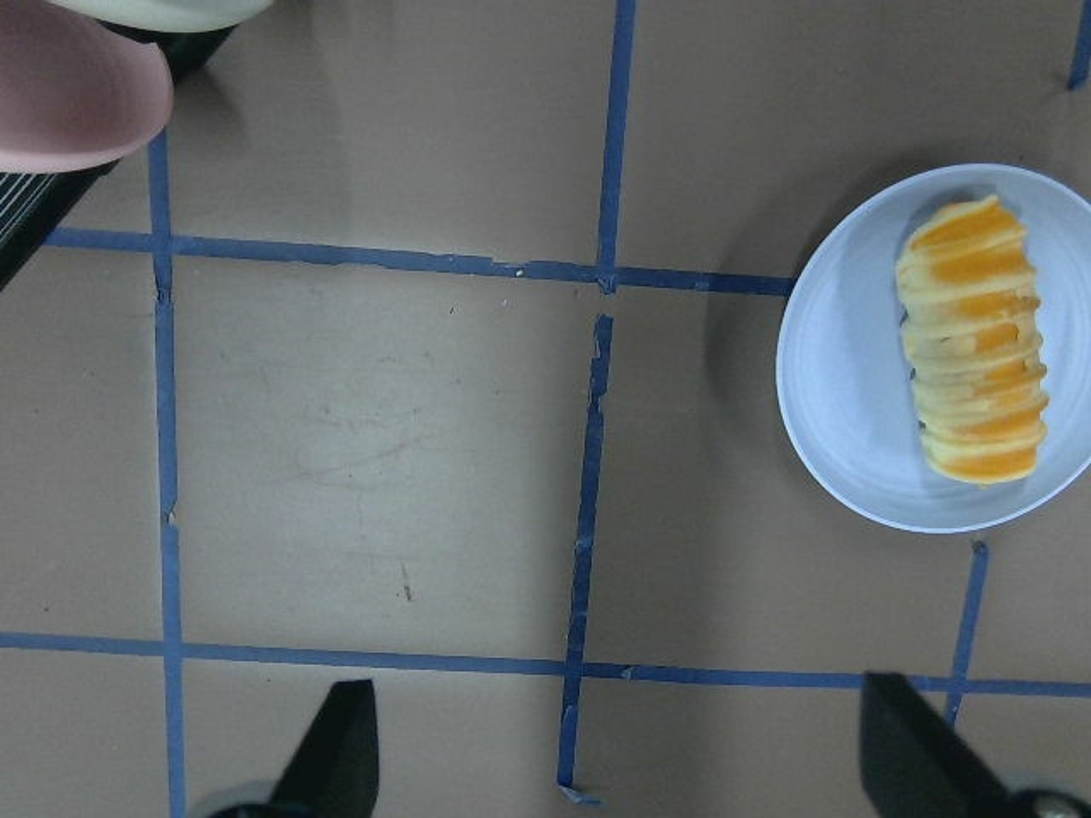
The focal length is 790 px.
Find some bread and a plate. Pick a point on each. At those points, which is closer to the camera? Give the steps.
Bread: at (972, 341), depth ≈ 40.2 cm
Plate: at (842, 367), depth ≈ 44.5 cm
Compare the depths: 40.2 < 44.5
Closer to the camera: bread
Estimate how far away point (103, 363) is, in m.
0.437
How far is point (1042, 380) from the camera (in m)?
0.451
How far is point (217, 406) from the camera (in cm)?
44.4
